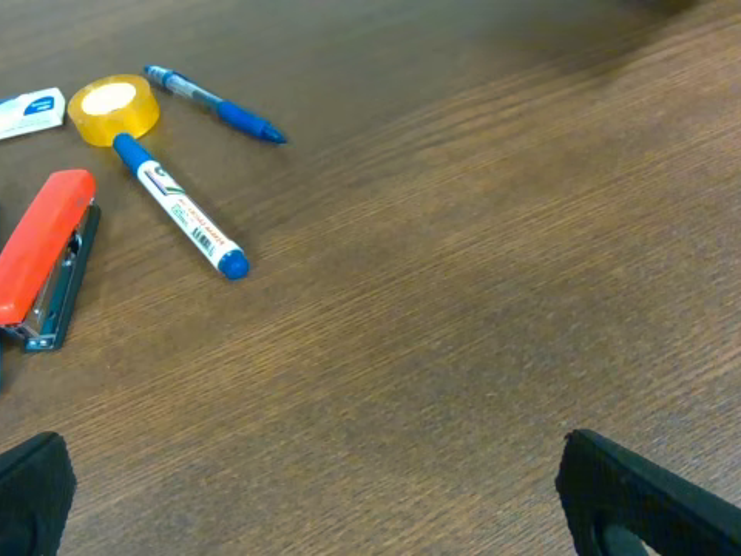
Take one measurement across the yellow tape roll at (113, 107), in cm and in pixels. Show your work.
True span ≈ 5.2 cm
Edge pixels: (77, 126), (152, 93)
Apparent span = √((152 - 77)² + (126 - 93)²) = 82 px
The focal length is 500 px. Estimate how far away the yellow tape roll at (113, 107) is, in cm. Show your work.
Distance from the camera = focal length · true span / apparent span = 500 · 5.2 / 82 = 31.7 cm
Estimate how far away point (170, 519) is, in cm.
19.4
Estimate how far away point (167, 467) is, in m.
0.206
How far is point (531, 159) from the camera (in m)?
0.283
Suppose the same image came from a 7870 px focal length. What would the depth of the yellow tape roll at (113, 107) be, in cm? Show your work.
Distance from the camera = focal length · true span / apparent span = 7870 · 5.2 / 82 = 499.1 cm
